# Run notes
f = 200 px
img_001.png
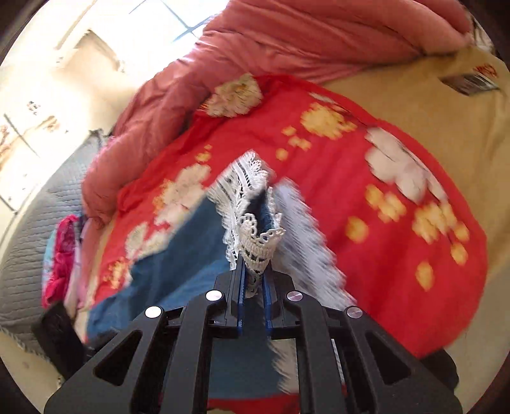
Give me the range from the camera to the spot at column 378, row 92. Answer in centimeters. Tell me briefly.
Maybe 23.6 cm.
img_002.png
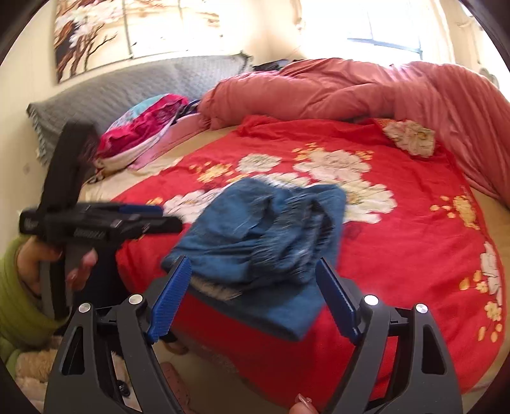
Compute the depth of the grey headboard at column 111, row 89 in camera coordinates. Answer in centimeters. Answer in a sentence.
The grey headboard at column 111, row 89 sits about 78.2 cm away.
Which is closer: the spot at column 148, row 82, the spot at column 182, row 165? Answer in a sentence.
The spot at column 182, row 165 is the nearer one.
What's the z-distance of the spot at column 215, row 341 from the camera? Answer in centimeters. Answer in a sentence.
It's about 19.8 cm away.
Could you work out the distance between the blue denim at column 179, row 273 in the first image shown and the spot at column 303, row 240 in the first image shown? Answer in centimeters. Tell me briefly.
15.6 cm
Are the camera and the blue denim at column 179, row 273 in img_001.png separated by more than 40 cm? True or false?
false
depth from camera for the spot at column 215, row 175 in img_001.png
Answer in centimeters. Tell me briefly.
Depth: 35.9 cm.
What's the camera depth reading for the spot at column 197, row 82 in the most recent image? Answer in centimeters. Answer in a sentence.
Its depth is about 129.4 cm.
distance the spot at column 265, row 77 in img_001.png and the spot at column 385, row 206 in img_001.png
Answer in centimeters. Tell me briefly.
About 42.3 cm apart.
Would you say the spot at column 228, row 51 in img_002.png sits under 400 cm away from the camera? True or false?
true
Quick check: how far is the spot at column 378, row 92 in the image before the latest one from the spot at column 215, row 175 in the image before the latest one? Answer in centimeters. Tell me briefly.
Around 33.5 cm, point to point.
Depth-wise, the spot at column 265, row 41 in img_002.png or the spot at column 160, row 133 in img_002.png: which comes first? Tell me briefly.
The spot at column 160, row 133 in img_002.png, I think.
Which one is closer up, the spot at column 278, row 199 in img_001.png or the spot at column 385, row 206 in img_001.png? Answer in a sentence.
The spot at column 385, row 206 in img_001.png is closer to the camera.
